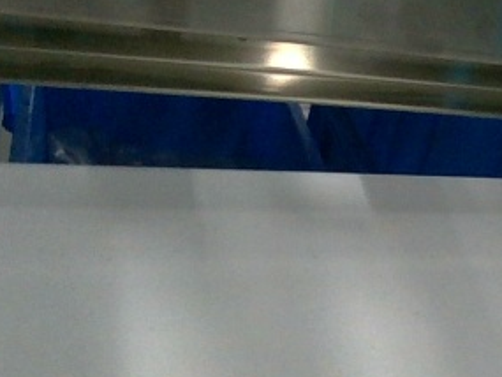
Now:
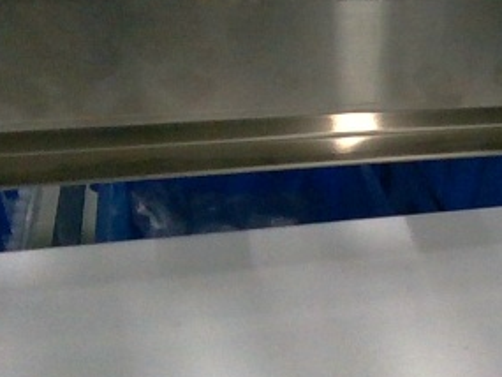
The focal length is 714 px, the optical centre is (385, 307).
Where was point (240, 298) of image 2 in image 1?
[178, 239]
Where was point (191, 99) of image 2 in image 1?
[151, 2]
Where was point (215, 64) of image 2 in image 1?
out of view
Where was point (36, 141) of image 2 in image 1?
out of view
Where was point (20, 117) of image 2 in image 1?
out of view
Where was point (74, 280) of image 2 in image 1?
out of view
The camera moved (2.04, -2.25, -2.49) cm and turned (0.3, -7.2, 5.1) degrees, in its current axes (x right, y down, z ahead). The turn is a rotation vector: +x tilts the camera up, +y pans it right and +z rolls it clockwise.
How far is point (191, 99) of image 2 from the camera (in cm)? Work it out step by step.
In image 1: (151, 2)
Lens distortion: small
Without the rotation = (151, 2) rotated by (-0.3, 7.2, -5.1) degrees = (222, 34)
Disparity in y = 34 - 99 = -65 px
Pixels from centre = 34 - 307 = -273 px
Depth = (focal length * move down - pixels from centre * move ahead) / disparity = (714 * (-2.25) - (-273) * (-2.49)) / (-65) = (-1606.5 - 679.77) / (-65) = -2286.27 / (-65) = 35.2 cm
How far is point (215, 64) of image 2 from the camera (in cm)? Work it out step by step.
In image 1: out of view, so can't triangulate
Estimated depth: about 33.4 cm
